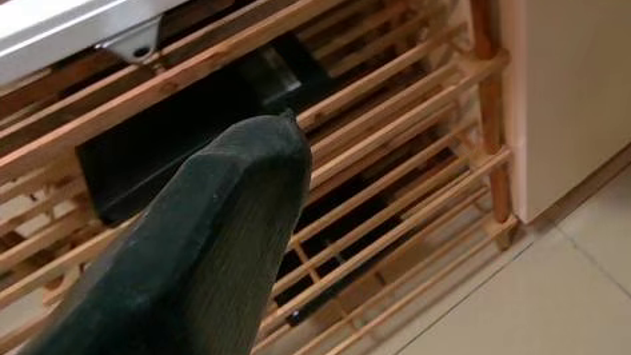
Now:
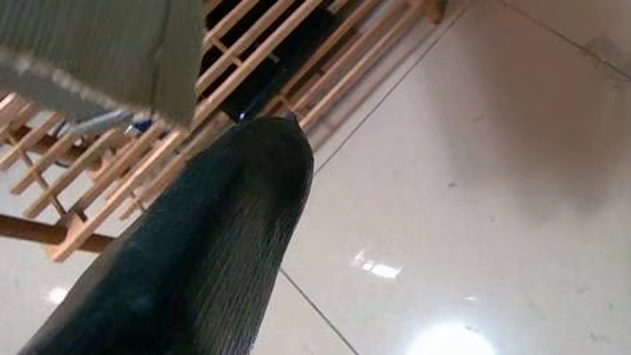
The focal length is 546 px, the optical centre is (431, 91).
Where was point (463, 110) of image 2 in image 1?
[518, 354]
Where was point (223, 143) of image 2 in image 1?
on the gripper
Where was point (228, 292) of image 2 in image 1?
on the gripper
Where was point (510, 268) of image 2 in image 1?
out of view
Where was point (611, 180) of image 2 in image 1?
out of view
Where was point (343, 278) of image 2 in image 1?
out of view
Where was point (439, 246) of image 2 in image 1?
out of view
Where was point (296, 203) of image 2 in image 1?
on the gripper
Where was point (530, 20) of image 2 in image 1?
[599, 270]
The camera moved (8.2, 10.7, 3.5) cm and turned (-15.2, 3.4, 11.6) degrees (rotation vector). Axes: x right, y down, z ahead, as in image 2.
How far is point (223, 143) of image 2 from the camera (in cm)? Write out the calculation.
Match in image 1: it moves with the camera, so can't triangulate
Estimated depth ≈ 8.1 cm
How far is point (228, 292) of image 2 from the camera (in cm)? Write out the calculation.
Match in image 1: it moves with the camera, so can't triangulate
Estimated depth ≈ 6.7 cm
